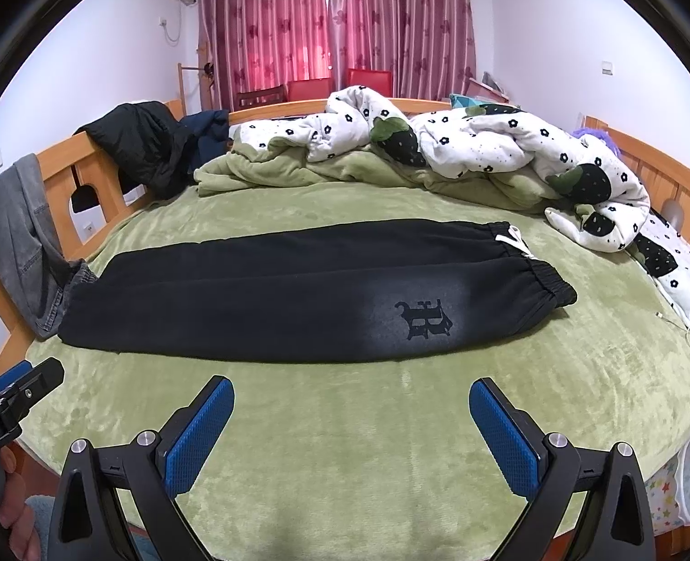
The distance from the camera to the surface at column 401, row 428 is 25.0 cm.
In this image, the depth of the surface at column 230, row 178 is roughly 83.5 cm.
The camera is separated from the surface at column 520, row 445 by 6.0 cm.
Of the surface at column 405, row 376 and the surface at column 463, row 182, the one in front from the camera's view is the surface at column 405, row 376.
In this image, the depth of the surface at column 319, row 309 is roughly 35.7 cm.
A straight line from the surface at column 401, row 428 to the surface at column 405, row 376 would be 6.6 cm long.
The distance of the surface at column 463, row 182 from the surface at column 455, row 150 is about 11.6 cm.
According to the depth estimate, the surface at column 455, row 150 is 61.3 cm from the camera.
